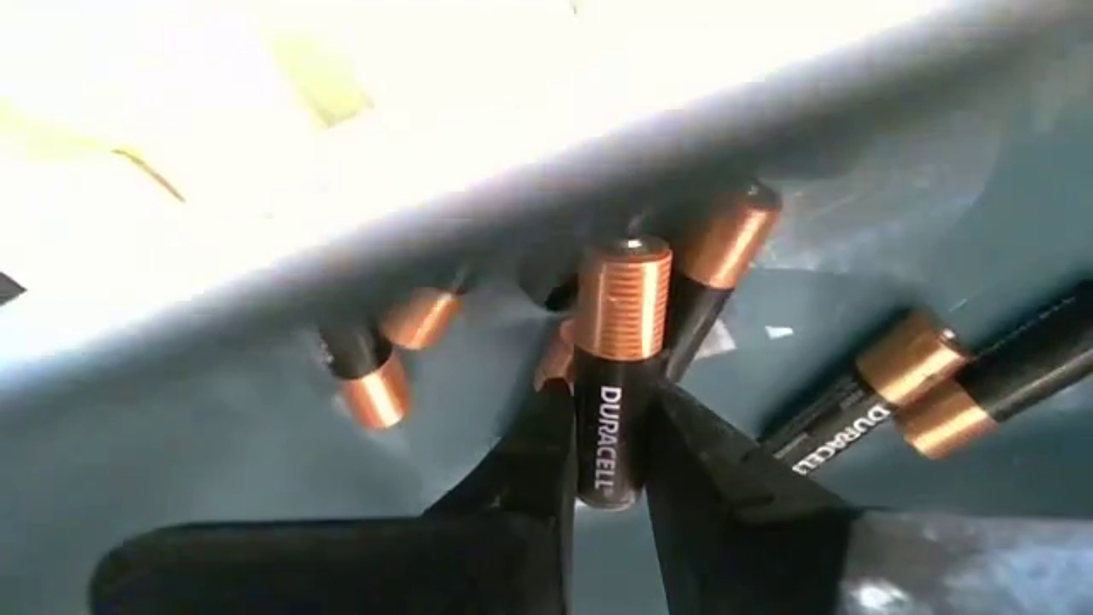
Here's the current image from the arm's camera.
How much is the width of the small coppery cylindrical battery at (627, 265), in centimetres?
approximately 1.4 cm
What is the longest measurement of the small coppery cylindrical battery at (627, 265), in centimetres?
approximately 4.6 cm
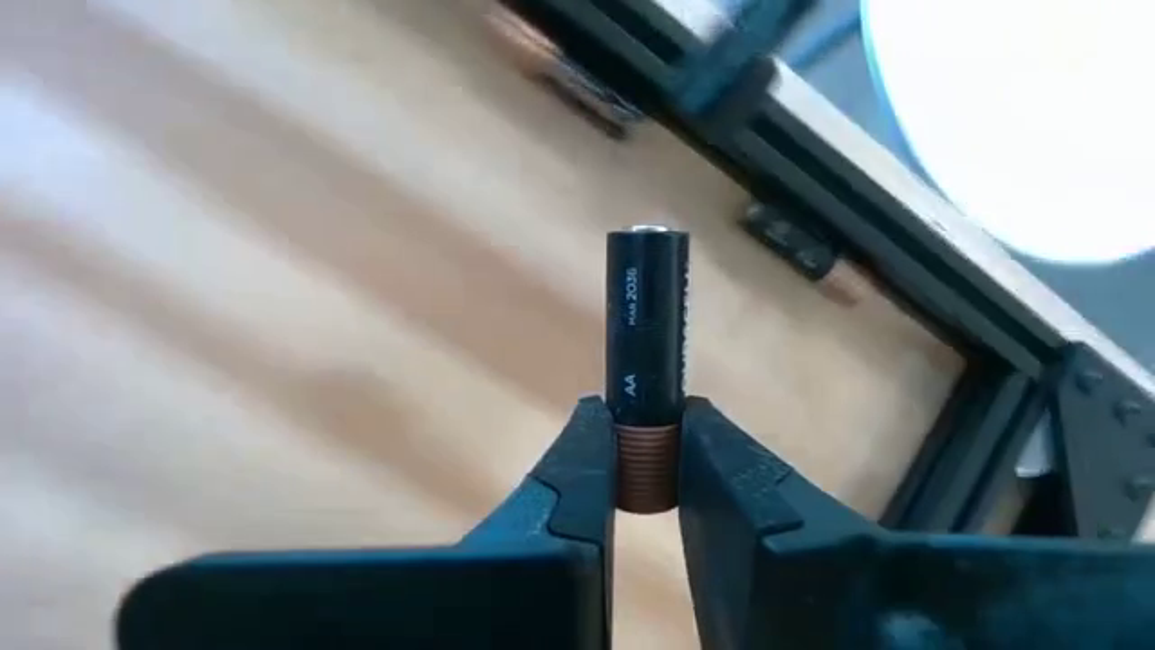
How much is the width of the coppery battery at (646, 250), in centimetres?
approximately 1.3 cm
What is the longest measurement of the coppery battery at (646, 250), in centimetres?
approximately 4.6 cm
